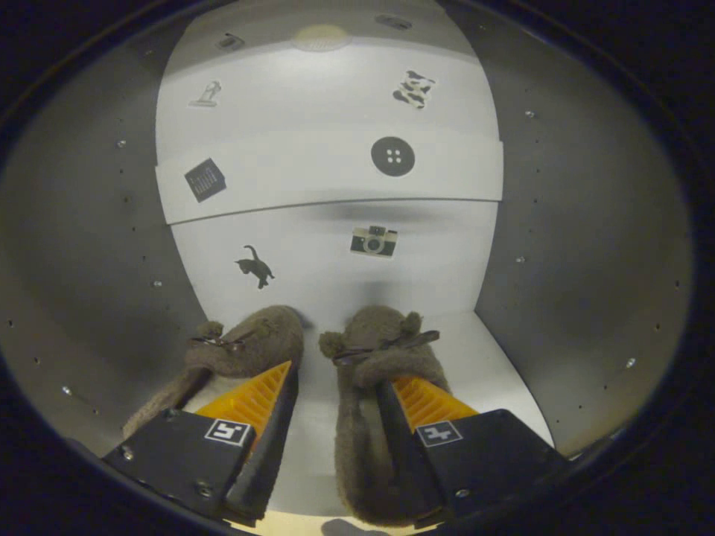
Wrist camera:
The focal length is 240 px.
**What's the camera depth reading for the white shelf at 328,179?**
Roughly 18.5 centimetres.

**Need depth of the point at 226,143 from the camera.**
Roughly 15.5 centimetres.

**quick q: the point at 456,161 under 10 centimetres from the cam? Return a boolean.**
False

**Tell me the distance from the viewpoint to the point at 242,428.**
Roughly 6.5 centimetres.

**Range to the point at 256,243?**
Roughly 20.8 centimetres.

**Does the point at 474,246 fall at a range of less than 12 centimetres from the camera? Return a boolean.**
False

